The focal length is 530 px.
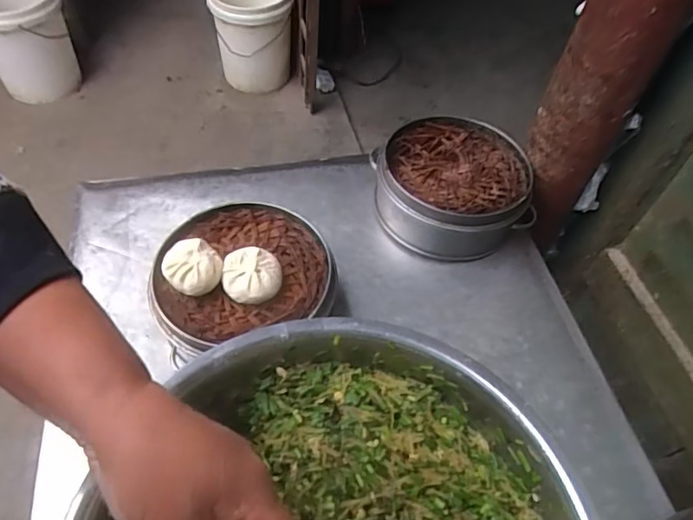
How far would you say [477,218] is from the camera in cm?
61.2

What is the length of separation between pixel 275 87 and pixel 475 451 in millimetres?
1967

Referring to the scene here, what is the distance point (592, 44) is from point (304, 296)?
390 millimetres

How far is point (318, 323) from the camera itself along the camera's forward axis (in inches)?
19.14

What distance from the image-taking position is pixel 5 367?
250 mm

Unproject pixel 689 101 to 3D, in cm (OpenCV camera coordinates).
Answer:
(35.0, -16.1, 53.6)

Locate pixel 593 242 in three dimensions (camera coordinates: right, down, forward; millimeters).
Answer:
(335, -24, 712)

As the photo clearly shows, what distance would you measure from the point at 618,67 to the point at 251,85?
1.72 m

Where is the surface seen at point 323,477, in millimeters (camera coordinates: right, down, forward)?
(-19, 182, 441)

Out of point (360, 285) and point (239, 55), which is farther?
point (239, 55)

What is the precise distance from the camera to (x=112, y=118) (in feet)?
6.08

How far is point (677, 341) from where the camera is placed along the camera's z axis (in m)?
0.61

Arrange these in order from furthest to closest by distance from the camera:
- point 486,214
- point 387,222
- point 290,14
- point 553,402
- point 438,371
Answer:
point 290,14 > point 387,222 > point 486,214 > point 553,402 > point 438,371

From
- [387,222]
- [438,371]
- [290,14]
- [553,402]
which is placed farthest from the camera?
[290,14]

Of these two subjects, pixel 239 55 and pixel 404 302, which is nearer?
pixel 404 302

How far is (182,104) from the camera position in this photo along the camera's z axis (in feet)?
6.32

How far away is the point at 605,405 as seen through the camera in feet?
1.83

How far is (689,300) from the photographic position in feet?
1.94

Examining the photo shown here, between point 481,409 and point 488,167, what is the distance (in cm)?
32.6

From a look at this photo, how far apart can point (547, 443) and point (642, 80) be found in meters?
0.37

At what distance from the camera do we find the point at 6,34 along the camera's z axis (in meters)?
1.57

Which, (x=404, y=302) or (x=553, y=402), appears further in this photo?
(x=404, y=302)

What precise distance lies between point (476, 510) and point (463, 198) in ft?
1.16
